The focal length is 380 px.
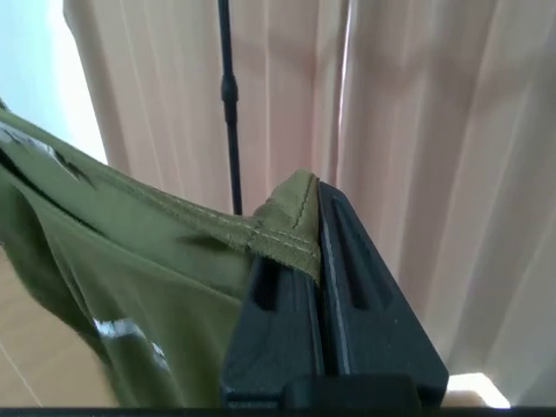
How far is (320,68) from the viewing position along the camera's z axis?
33.71 inches

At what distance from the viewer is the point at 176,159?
1.345m

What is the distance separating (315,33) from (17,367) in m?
1.234

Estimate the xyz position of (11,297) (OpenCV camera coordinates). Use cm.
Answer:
(-96.2, 32.0, 135.0)

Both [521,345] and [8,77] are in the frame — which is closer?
[521,345]

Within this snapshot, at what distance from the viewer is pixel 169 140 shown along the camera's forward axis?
131.1 cm

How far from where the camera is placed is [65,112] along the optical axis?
171.4cm

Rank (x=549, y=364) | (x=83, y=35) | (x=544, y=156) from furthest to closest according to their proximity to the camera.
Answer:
1. (x=83, y=35)
2. (x=549, y=364)
3. (x=544, y=156)

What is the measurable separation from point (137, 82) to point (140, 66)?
67 millimetres

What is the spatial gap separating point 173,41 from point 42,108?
933mm

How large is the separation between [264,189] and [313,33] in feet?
1.651

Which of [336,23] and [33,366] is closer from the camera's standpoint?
[336,23]

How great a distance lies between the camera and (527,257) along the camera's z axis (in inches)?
30.99

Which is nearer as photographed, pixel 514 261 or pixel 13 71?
pixel 514 261

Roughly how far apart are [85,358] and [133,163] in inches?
29.58

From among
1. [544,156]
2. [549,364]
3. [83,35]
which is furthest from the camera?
[83,35]

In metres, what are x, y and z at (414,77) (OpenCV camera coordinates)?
(0.275, -0.265, 0.756)

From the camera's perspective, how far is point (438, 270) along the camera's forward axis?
0.936m

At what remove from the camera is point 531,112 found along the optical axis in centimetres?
67.2

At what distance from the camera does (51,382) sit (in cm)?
105.8

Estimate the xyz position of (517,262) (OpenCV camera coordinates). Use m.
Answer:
(0.520, 0.117, 0.806)

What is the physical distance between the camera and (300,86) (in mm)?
883

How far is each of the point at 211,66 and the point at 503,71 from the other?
70.5 cm
